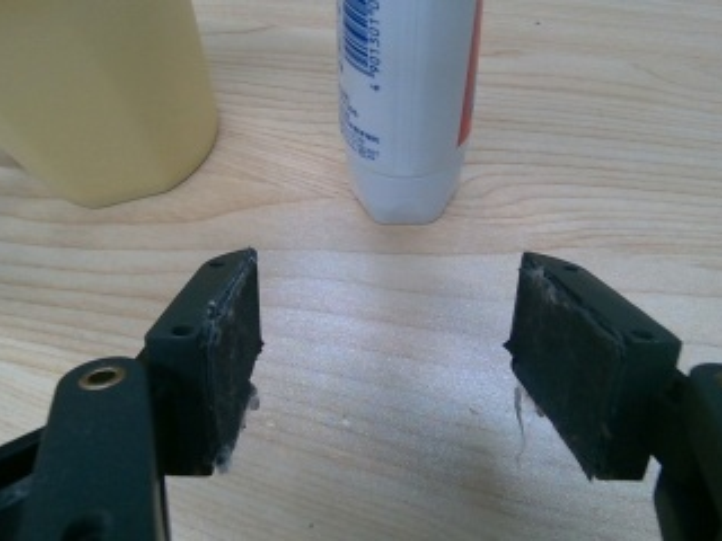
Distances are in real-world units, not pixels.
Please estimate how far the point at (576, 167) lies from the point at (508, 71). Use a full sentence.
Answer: Measured point to point, the point at (576, 167) and the point at (508, 71) are 56 millimetres apart.
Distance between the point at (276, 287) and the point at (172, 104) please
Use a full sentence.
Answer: The real-world distance between the point at (276, 287) and the point at (172, 104) is approximately 68 millimetres.
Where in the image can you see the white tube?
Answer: (409, 102)
